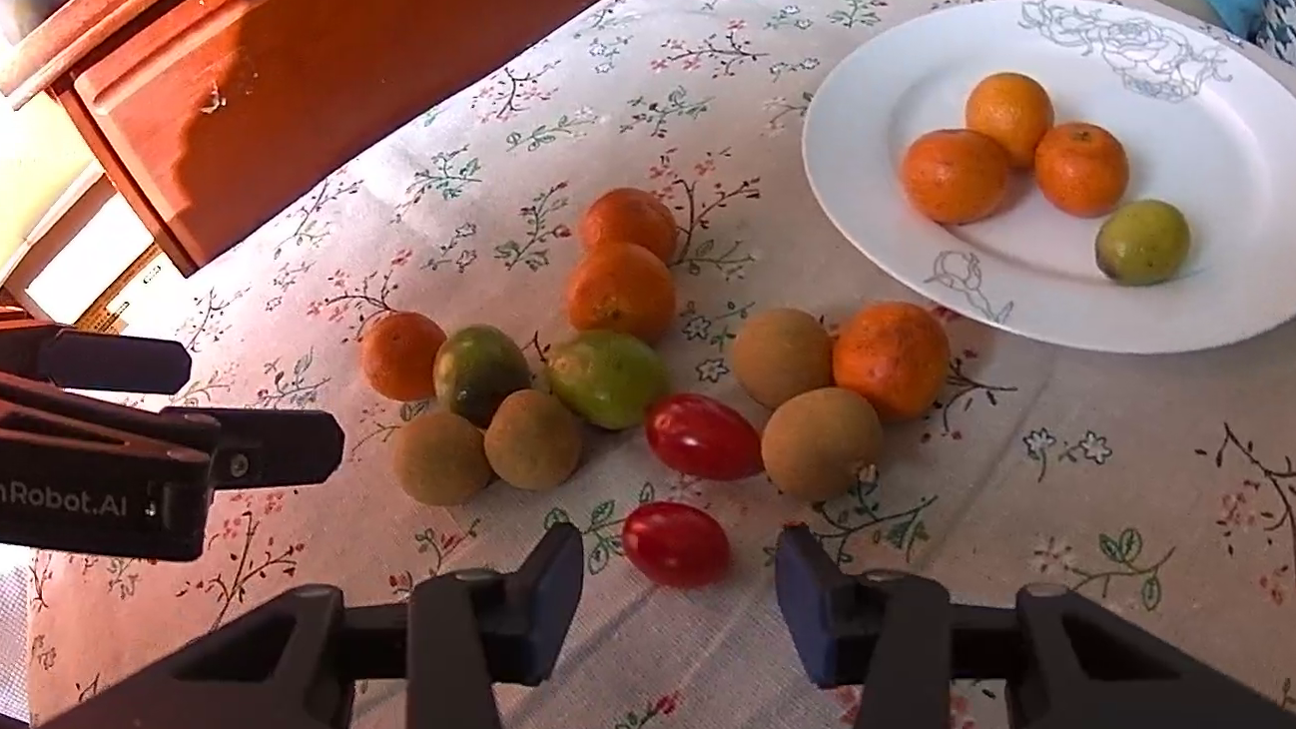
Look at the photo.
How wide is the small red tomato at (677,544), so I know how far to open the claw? 25 mm wide.
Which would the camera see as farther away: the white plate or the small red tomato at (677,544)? I'd go with the white plate.
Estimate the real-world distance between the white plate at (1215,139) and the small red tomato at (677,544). Straight line: 241 mm.
